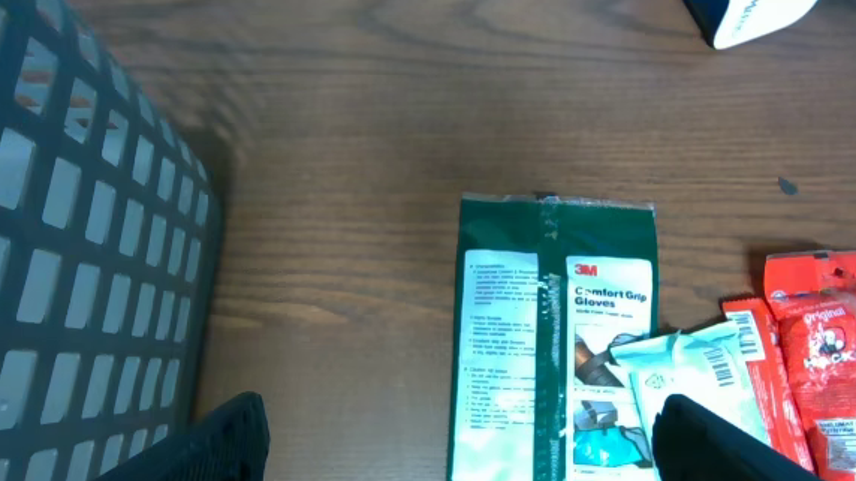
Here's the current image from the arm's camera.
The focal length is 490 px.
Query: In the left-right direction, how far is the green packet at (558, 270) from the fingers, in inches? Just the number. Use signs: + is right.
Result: 2.7
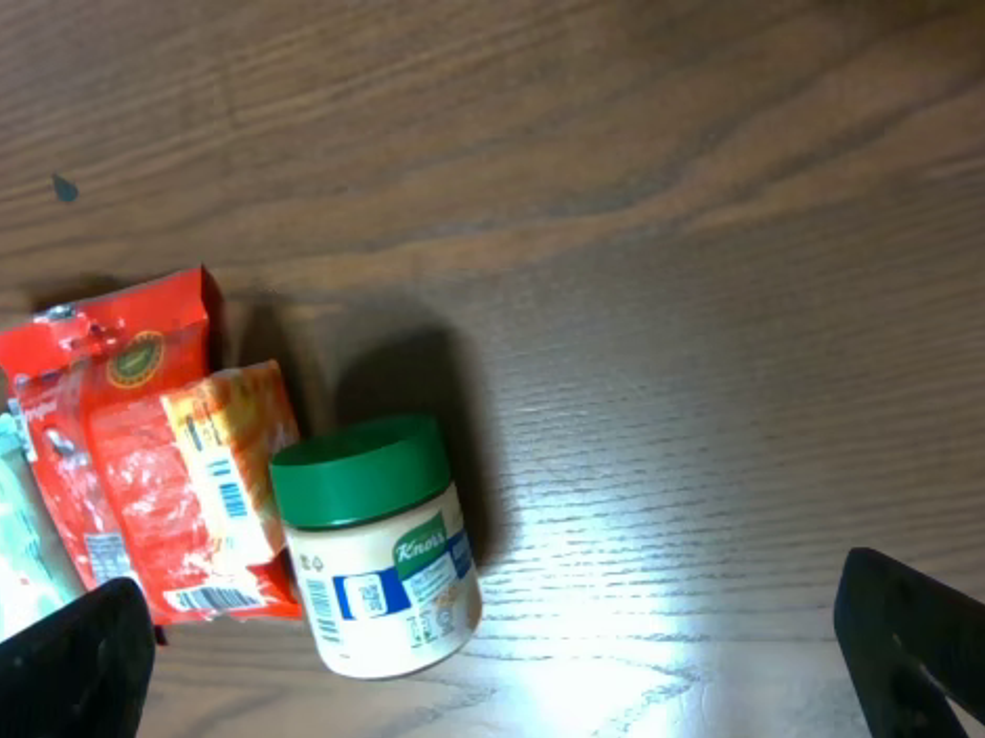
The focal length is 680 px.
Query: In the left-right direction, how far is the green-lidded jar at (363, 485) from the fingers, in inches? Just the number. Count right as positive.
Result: -1.5
